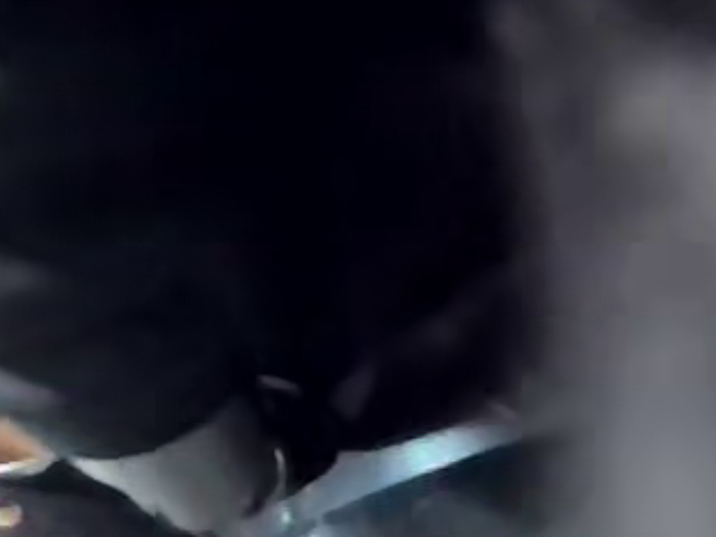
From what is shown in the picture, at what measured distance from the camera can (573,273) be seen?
0.305 ft

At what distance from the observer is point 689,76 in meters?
0.084

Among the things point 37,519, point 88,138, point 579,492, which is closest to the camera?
point 88,138

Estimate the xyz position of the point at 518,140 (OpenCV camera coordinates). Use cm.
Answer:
(1.8, -1.4, 8.3)

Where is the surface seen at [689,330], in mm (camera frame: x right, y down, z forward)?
(44, 8, 93)

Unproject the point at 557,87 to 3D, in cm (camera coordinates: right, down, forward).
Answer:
(2.2, -1.9, 8.1)

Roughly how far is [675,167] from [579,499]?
4.7 centimetres

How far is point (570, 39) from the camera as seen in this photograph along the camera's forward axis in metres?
0.079

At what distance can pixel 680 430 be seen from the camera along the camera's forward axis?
8.2cm

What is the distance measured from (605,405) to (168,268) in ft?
0.175

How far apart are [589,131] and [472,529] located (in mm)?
51

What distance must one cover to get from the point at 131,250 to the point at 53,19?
0.063 ft

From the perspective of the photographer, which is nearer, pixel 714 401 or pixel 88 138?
pixel 88 138

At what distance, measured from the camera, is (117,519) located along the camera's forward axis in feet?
0.376

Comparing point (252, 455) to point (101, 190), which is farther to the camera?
point (252, 455)

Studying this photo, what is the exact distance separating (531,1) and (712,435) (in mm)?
52

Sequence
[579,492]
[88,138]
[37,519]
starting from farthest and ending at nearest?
[37,519], [579,492], [88,138]

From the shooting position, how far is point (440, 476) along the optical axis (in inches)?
3.66

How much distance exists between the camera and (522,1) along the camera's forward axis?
7.6 centimetres

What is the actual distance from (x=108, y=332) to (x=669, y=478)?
0.210ft

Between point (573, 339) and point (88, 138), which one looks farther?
point (573, 339)

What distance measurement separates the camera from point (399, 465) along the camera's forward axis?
0.095m

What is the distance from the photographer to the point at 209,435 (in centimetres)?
8.6
